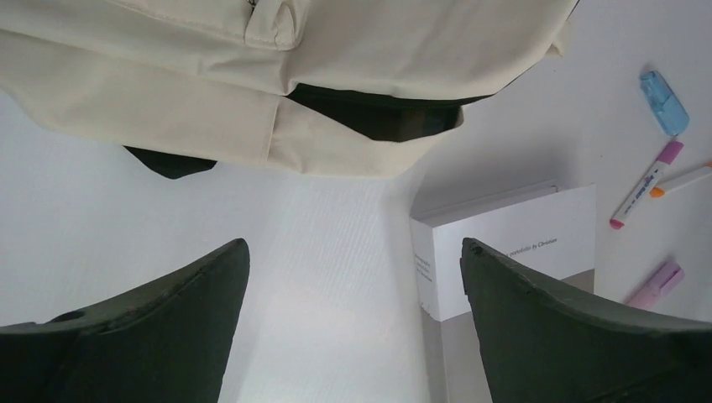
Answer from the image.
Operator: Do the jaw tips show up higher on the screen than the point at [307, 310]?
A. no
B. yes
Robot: B.
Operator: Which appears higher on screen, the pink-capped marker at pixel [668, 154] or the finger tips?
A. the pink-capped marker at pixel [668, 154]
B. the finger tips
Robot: A.
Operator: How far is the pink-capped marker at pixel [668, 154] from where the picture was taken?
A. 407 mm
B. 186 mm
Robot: A.
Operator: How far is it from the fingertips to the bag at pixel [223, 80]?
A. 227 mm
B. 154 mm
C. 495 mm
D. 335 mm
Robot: B.
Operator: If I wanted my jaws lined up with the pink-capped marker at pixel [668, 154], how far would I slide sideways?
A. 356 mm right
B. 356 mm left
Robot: A.
